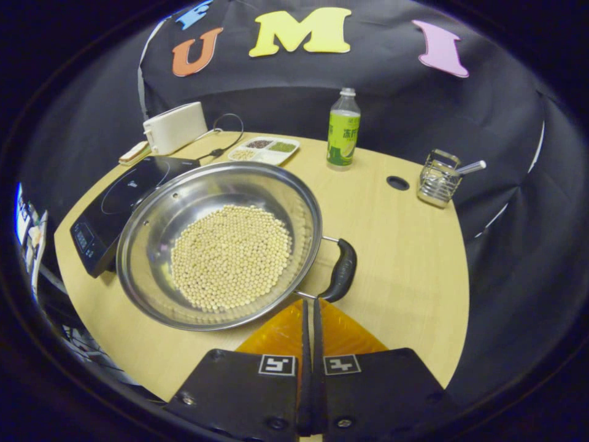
distance from the sectioned tray at (264, 149) to the spot at (260, 126): 0.275 m
nearer item, the sectioned tray at (264, 149) vs the steel pot at (159, 215): The steel pot
camera proximity the spot at (346, 212) vs the wooden table at (398, 258): The wooden table at (398, 258)
the wooden table at (398, 258)–the steel pot at (159, 215) distance: 0.362 m
the green bottle at (343, 128) distance from the spot at (263, 160): 0.201 m
